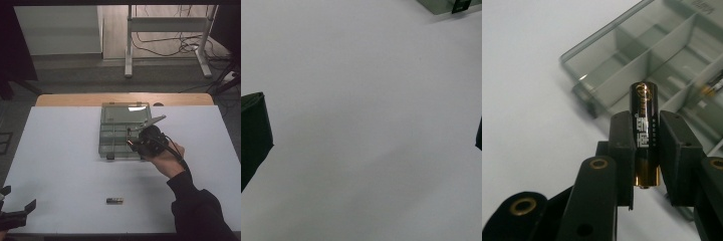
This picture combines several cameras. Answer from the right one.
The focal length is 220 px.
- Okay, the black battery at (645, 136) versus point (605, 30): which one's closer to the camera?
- The black battery at (645, 136)
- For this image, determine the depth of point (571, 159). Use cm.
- 20.1 cm
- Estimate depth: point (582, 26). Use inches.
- 10.4 in
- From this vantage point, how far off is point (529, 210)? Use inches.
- 2.2 in
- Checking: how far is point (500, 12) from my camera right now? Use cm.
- 29.4 cm
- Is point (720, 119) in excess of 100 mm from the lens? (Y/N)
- Y
